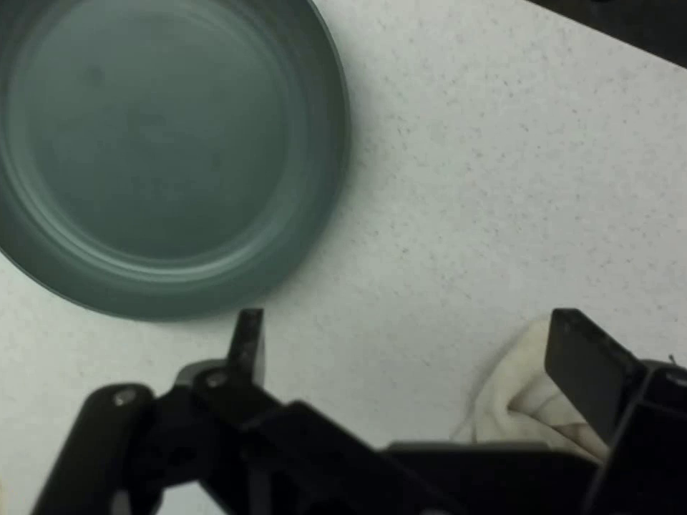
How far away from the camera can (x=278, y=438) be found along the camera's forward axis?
0.09m

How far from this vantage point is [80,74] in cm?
33.1

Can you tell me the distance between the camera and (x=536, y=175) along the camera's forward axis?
364 millimetres

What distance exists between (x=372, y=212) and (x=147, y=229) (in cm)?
15.9

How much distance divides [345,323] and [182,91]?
19.8 centimetres

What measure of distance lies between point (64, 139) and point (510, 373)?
0.34m

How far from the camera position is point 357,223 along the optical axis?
1.211ft

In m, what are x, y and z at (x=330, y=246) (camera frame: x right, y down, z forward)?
(-0.010, -0.008, 0.373)

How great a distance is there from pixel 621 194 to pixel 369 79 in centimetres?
18.7

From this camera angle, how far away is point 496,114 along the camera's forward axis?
351 millimetres

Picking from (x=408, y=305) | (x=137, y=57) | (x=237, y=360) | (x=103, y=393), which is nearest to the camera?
(x=103, y=393)

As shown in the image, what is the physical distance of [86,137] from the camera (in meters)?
0.34

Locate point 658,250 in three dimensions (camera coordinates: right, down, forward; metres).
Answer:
(0.217, -0.005, 0.383)

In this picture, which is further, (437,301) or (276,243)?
(437,301)

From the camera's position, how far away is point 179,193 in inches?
14.01

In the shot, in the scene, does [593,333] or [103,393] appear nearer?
[103,393]

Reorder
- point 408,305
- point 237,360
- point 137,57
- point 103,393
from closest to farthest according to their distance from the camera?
point 103,393 → point 237,360 → point 137,57 → point 408,305

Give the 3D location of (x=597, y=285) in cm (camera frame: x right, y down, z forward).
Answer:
(18.0, 2.0, 38.9)

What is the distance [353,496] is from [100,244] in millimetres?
337

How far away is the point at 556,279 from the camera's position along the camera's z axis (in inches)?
15.22

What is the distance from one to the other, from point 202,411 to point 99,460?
0.02 meters

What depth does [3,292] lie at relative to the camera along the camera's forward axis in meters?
0.37
